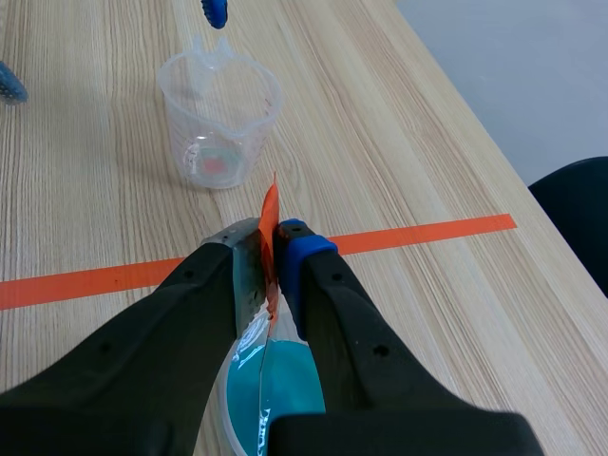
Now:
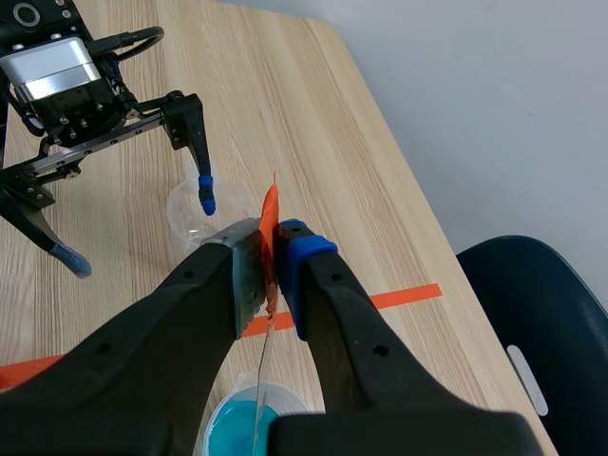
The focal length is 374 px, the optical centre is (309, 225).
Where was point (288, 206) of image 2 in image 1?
[319, 122]
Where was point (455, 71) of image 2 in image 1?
out of view
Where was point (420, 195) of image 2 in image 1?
[473, 119]
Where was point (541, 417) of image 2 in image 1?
out of view
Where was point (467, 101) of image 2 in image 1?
[511, 32]
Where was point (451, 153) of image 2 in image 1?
[491, 100]
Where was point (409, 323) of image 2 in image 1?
[483, 258]
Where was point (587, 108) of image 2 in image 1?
out of view
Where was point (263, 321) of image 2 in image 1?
hidden
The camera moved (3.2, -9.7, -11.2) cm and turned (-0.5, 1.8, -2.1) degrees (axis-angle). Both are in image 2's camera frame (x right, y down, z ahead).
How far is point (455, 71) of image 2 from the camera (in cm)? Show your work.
Same point in image 1: out of view, so can't triangulate
Depth by eye ≈ 85.1 cm
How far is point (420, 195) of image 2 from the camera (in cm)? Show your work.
Same point in image 1: (473, 119)
Lens distortion: small
With the camera's turn undone = (473, 119) rotated by (0.5, -1.8, 2.1) degrees = (463, 123)
Shift in y = 123 - 195 = -72 px
Pixels from centre = 123 - 225 = -102 px
Depth = (focal length × move down - pixels from centre × move ahead) / shift = (374 × (-9.7) - (-102) × (-11.2)) / (-72) = (-3627.8 - 1142.4) / (-72) = -4770.2 / (-72) = 66.3 cm
